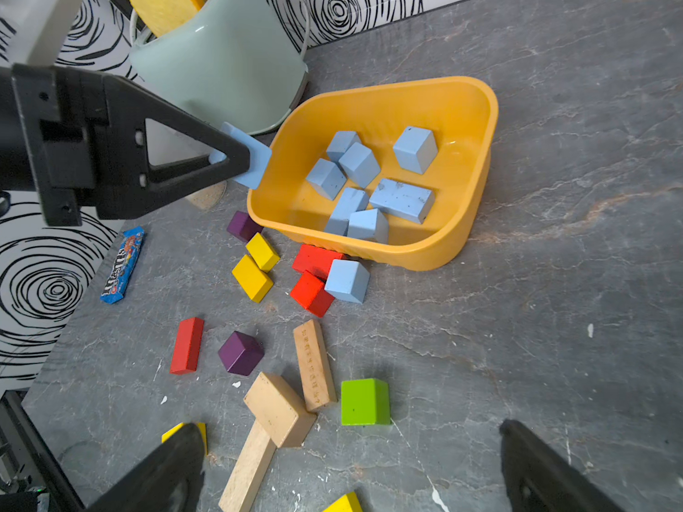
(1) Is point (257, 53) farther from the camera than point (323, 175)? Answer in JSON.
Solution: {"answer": true}
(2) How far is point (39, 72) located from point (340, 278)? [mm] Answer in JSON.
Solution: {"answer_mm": 219}
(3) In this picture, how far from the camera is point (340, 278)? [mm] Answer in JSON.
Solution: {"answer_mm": 287}
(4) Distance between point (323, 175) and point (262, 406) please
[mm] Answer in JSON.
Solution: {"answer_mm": 229}
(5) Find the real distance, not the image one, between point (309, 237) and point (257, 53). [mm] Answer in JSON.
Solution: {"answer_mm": 277}
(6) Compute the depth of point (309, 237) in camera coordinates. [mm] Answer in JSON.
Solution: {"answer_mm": 290}
